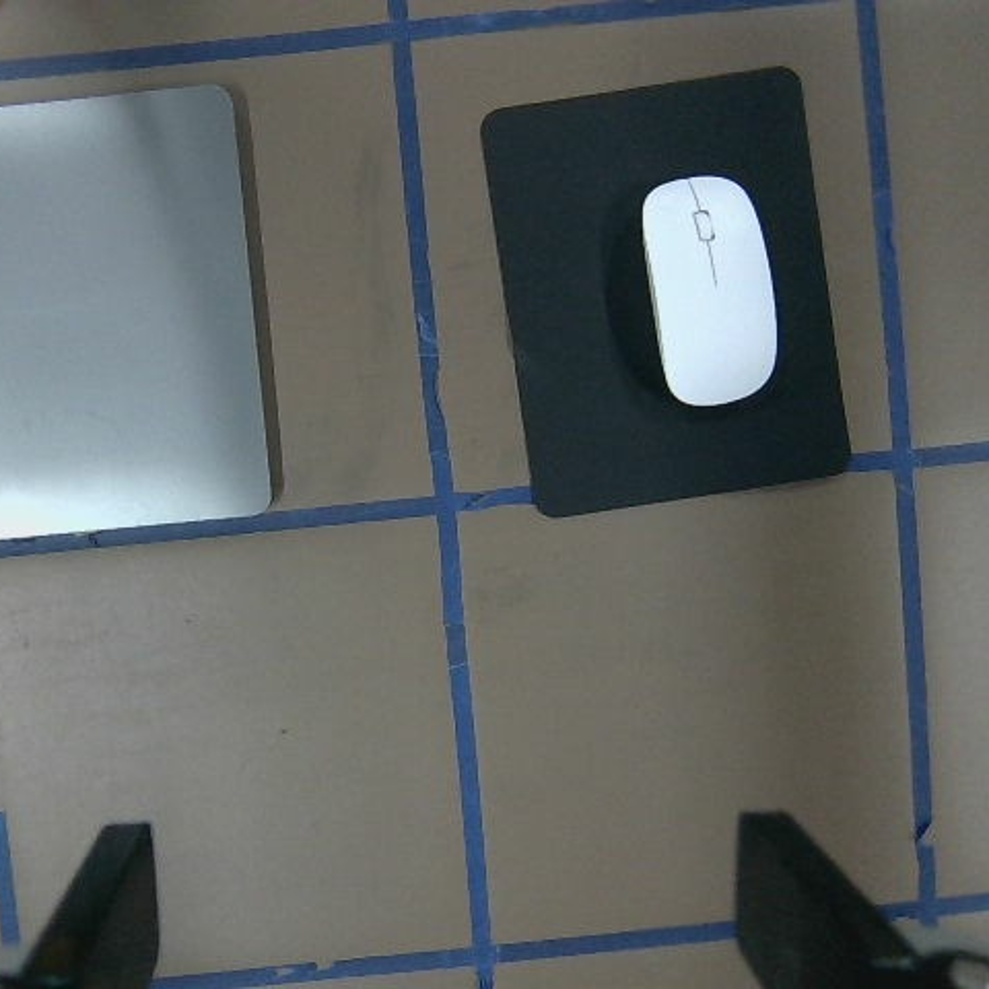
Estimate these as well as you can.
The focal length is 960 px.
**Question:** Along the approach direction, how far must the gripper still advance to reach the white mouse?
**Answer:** 0.31 m

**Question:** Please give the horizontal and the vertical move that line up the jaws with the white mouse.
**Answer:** right: 0.15 m and up: 0.14 m

